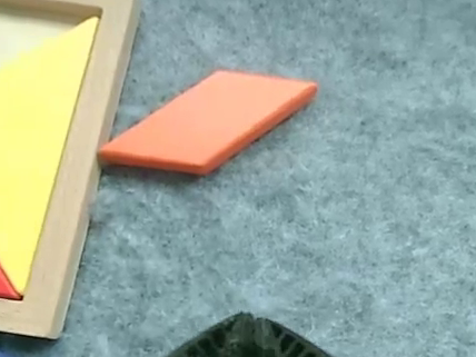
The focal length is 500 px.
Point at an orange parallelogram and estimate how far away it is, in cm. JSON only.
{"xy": [208, 119], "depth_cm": 16.5}
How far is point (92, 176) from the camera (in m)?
0.163
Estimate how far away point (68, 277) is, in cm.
15.5
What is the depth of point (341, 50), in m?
0.183
